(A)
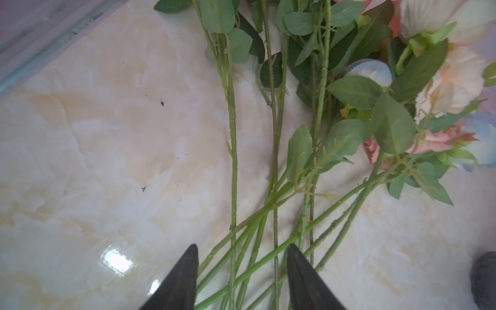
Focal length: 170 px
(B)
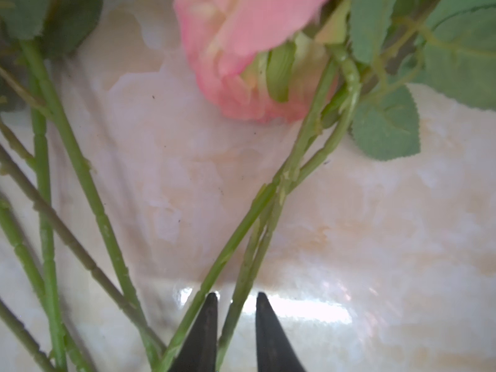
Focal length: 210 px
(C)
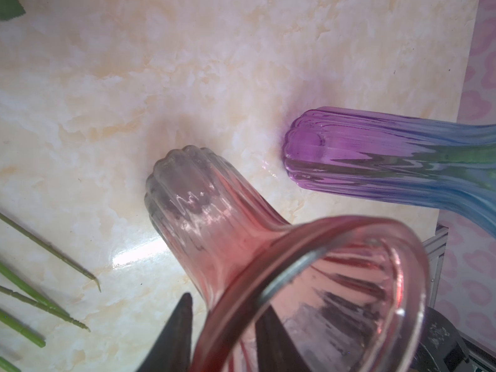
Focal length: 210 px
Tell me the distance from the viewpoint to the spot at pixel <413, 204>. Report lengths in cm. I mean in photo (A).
25.2 centimetres
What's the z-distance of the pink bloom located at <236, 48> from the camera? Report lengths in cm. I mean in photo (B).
5.6 centimetres
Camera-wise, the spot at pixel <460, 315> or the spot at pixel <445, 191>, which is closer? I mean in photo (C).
the spot at pixel <445, 191>
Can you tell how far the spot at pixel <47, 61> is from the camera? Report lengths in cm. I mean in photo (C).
16.5 centimetres
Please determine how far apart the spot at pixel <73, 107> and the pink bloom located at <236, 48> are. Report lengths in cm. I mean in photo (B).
8.8 centimetres
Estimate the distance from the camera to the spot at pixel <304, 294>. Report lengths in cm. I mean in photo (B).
10.9 centimetres
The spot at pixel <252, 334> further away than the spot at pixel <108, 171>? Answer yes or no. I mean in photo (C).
no
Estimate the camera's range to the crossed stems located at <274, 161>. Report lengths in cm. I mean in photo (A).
20.3 centimetres
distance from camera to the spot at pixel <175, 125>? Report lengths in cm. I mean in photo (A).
18.4 centimetres
